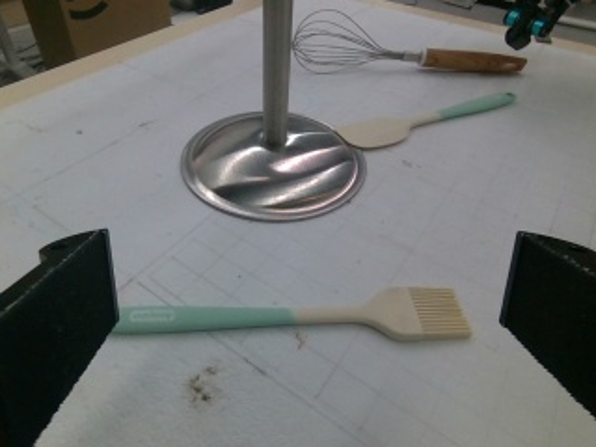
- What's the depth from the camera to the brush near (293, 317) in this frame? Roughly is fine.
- The distance from the camera to the brush near (293, 317) is 22cm.
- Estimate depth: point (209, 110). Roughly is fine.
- The distance from the camera to point (209, 110) comes out to 38cm.
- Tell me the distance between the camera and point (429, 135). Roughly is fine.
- Point (429, 135) has a depth from the camera of 37cm.
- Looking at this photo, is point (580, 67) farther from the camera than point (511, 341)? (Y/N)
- Y
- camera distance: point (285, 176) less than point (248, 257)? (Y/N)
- N
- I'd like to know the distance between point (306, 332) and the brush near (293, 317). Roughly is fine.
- The estimated distance from the brush near (293, 317) to point (306, 332) is 1cm.
